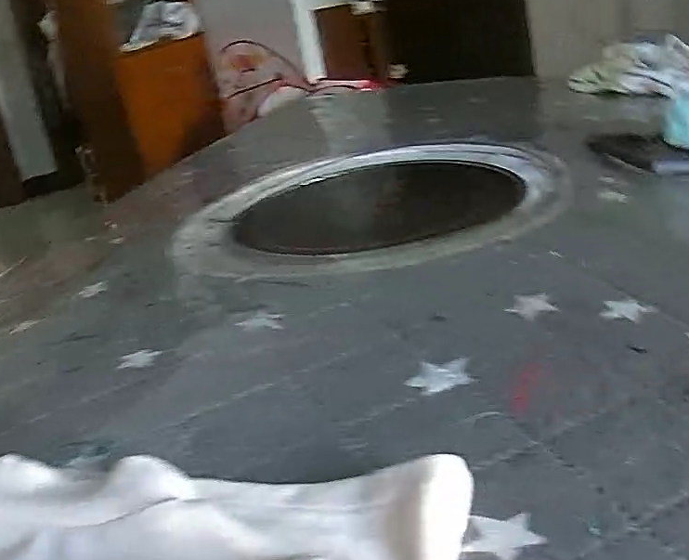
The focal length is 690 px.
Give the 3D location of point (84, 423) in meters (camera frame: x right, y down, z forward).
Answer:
(-0.123, 0.063, 0.305)

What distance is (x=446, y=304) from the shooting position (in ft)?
1.129

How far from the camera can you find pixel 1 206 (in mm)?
4558

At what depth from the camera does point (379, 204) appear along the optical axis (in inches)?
20.96

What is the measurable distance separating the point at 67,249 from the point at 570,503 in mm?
526

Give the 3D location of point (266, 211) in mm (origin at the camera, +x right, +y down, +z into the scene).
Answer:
(-64, -58, 572)

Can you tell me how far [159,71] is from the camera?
3447mm

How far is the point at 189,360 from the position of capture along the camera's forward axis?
0.342 meters

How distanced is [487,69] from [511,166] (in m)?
4.051

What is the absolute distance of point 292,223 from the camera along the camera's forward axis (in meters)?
0.526

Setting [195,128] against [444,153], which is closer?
[444,153]

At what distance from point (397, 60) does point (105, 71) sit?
2031mm

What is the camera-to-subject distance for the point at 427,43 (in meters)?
4.403

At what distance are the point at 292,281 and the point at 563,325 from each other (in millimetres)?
167

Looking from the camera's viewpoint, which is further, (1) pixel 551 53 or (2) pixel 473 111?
(1) pixel 551 53

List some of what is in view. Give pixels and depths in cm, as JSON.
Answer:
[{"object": "garment", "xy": [139, 539], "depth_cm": 17.1}]

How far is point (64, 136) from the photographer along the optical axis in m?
4.265

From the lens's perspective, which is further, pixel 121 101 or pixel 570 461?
pixel 121 101
